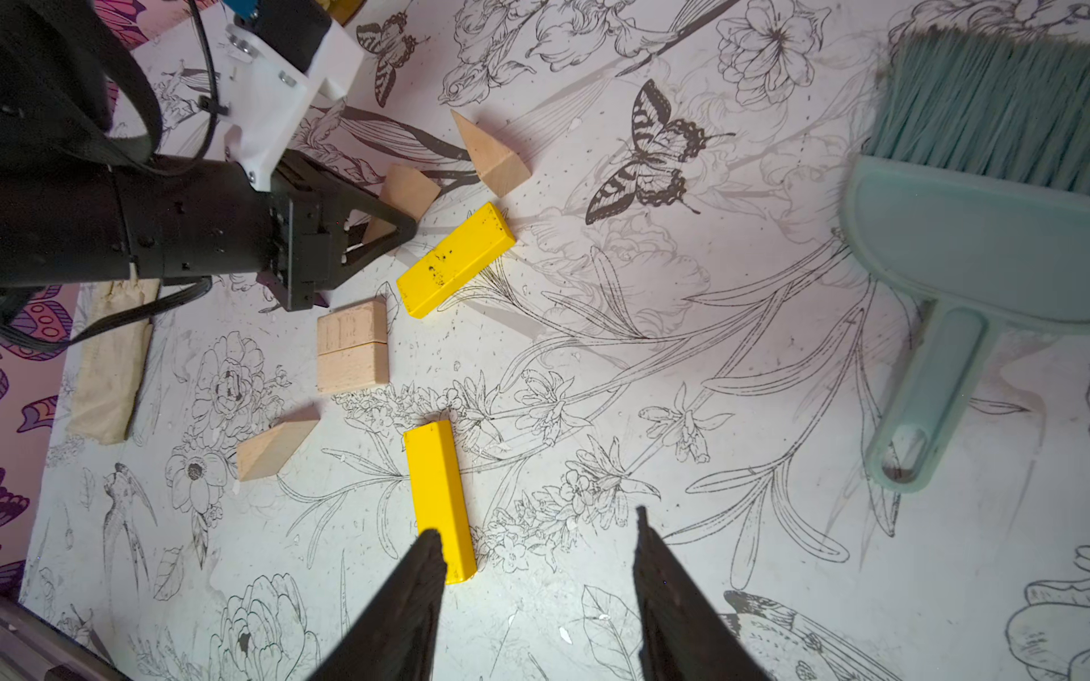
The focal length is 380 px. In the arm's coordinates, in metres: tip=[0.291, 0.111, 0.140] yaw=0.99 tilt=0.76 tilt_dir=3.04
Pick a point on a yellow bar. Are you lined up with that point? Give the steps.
Yellow bar: at (429, 441)
Where the gripper would land, going straight down: (634, 475)
Offset right in the image ≈ -0.128 m
Offset up in the image ≈ 0.015 m
Image right, in the arm's axes = (cos(yaw), sin(yaw)) = (cos(0.99), sin(0.99)) = (0.549, 0.836)
Image up, in the arm's axes = (-sin(yaw), cos(yaw)) = (-0.836, 0.549)
Move = offset right × image right + offset up × image up = -0.128 × (0.549, 0.836) + 0.015 × (-0.836, 0.549) = (-0.083, -0.099) m
Goal = tip + move = (0.291, 0.111) + (-0.083, -0.099) = (0.208, 0.012) m
Distance to move = √((-0.083)² + (-0.099)²) = 0.129 m
Lined up (within 0.02 m)? 0.129 ≥ 0.02, so no
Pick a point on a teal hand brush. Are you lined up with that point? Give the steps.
Teal hand brush: at (967, 202)
Where the gripper would land, going straight down: (634, 475)
Offset right in the image ≈ 0.152 m
Offset up in the image ≈ 0.118 m
Image right, in the arm's axes = (cos(yaw), sin(yaw)) = (cos(0.99), sin(0.99)) = (0.549, 0.836)
Image up, in the arm's axes = (-sin(yaw), cos(yaw)) = (-0.836, 0.549)
Move = offset right × image right + offset up × image up = 0.152 × (0.549, 0.836) + 0.118 × (-0.836, 0.549) = (-0.015, 0.192) m
Goal = tip + move = (0.291, 0.111) + (-0.015, 0.192) = (0.276, 0.303) m
Distance to move = √((-0.015)² + 0.192²) = 0.193 m
Lined up (within 0.02 m)? 0.193 ≥ 0.02, so no
